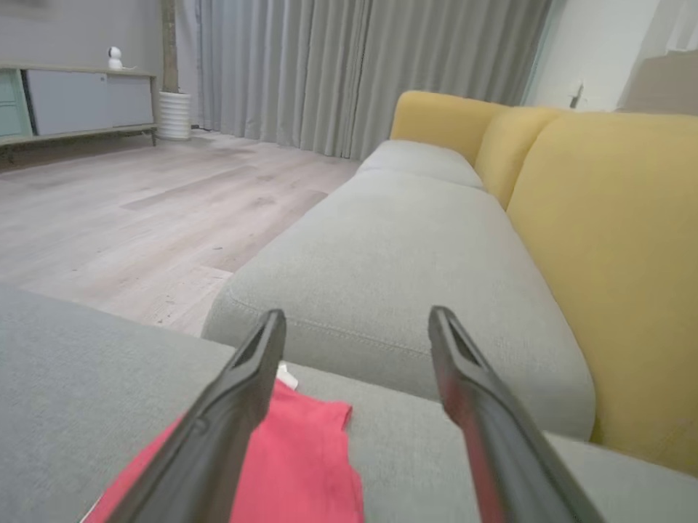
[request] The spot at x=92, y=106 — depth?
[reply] 2199 mm
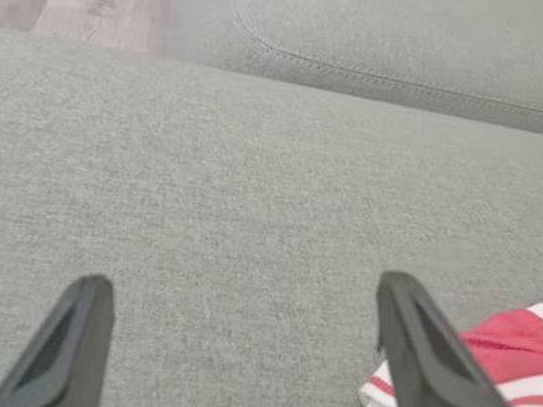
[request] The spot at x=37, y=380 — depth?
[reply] 81 mm
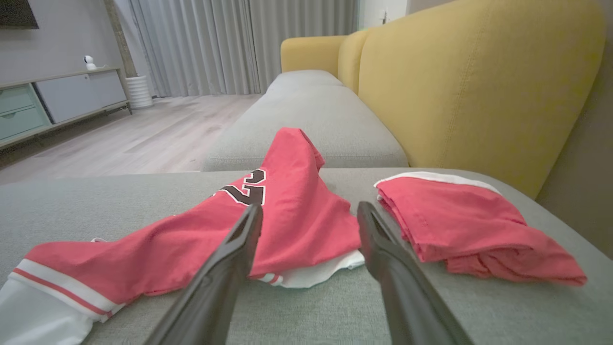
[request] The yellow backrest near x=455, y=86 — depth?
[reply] 485 mm
